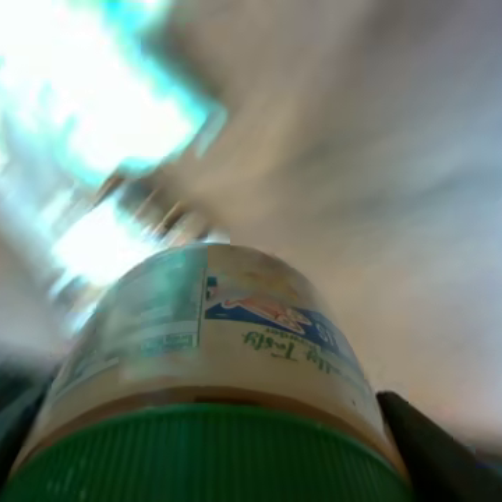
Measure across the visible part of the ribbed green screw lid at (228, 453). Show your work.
Real size ≈ 4.9 cm
Edges: (41, 453), (373, 453)
Apparent size = 373 − 41 = 332 px
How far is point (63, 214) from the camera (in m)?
0.25
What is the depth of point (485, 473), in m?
0.06
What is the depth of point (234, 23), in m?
0.16
